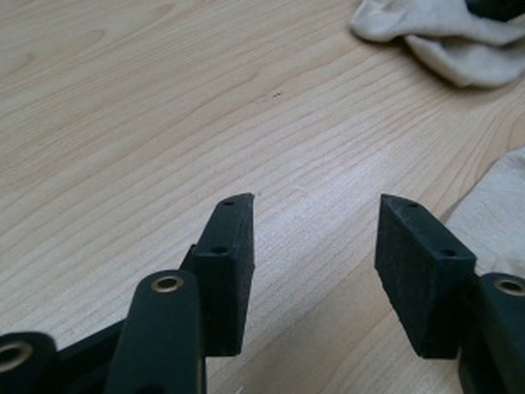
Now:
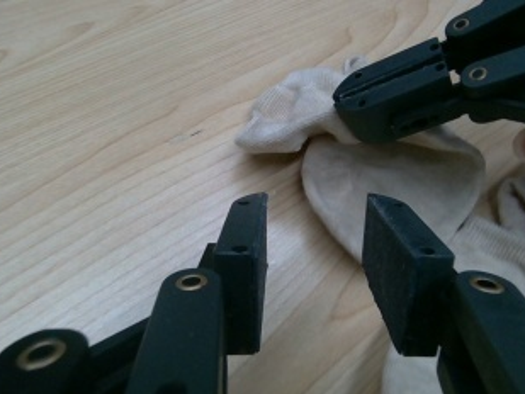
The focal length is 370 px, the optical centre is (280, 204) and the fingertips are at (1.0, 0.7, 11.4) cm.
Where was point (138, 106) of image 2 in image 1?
[223, 72]
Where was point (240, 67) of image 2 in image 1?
[309, 38]
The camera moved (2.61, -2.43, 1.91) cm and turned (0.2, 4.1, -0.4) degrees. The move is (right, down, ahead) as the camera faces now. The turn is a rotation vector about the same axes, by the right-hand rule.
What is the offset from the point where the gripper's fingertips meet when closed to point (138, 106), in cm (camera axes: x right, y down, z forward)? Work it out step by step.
Same point in image 1: (223, 72)
Lens distortion: small
With the camera's turn undone = (223, 72) rotated by (-0.2, -4.1, 0.4) degrees = (197, 71)
Shift in x = 197 − 138 = 59 px
Pixels from centre = 197 − 280 = -83 px
Depth = (focal length × move right − pixels from centre × move ahead) / shift = (370 × 2.61 − (-83) × 1.91) / 59 = (965.7 − (-158.53)) / 59 = 1124.23 / 59 = 19.1 cm
Right of the camera = (x − centre x) × depth / focal length = (138 − 280) × 19.1 / 370 = -7.3 cm
Down from the camera = (y − centre y) × depth / focal length = (106 − 204) × 19.1 / 370 = -5.1 cm
Offset = (right, down, depth) − fingertips = (-7.3, -5.1, 19.1) − (1.0, 0.7, 11.4) = (-8.3, -5.8, 7.7) cm
Between the fingers? no
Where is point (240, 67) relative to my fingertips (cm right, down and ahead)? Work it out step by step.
Same point in image 1: (309, 38)
Lens distortion: small
With the camera's turn undone = (309, 38) rotated by (-0.2, -4.1, 0.4) degrees = (284, 40)
Shift in x = 284 − 240 = 44 px
Pixels from centre = 284 − 280 = 4 px
Depth = (focal length × move right − pixels from centre × move ahead) / shift = (370 × 2.61 − 4 × 1.91) / 44 = (965.7 − 7.64) / 44 = 958.06 / 44 = 21.8 cm
Right of the camera = (x − centre x) × depth / focal length = (240 − 280) × 21.8 / 370 = -2.4 cm
Down from the camera = (y − centre y) × depth / focal length = (67 − 204) × 21.8 / 370 = -8.1 cm
Offset = (right, down, depth) − fingertips = (-2.4, -8.1, 21.8) − (1.0, 0.7, 11.4) = (-3.4, -8.8, 10.4) cm
Between the fingers? no
